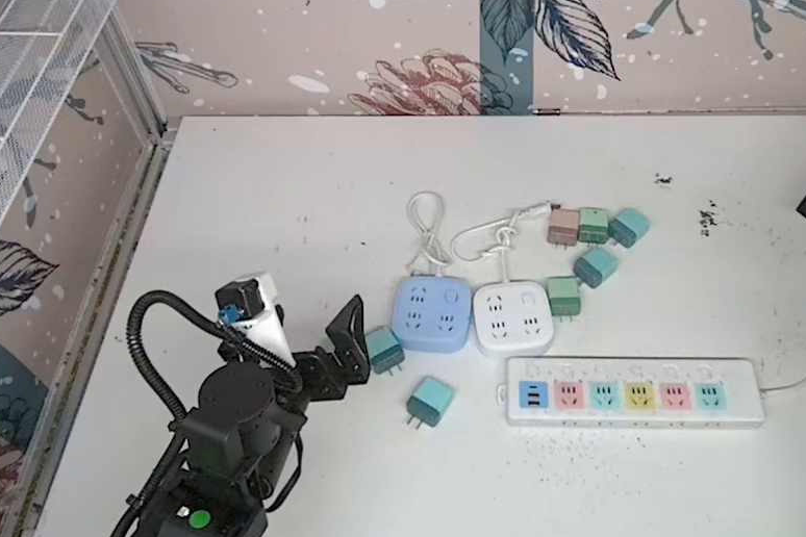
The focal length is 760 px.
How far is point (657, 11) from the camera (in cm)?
113.8
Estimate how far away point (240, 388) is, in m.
0.595
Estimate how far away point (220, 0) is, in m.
1.098
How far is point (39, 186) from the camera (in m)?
0.978
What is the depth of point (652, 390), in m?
0.901
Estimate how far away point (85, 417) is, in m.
0.926
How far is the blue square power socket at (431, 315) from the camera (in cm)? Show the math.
Edge pixels: (431, 274), (431, 356)
Actual span ≈ 10.7 cm
Apparent span = 356 - 274 = 82 px
Depth = focal length * actual span / apparent span = 760 * 10.7 / 82 = 99.2 cm
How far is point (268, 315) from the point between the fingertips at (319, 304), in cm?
11.2
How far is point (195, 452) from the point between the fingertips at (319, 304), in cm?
22.8
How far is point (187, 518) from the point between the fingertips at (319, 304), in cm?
25.3
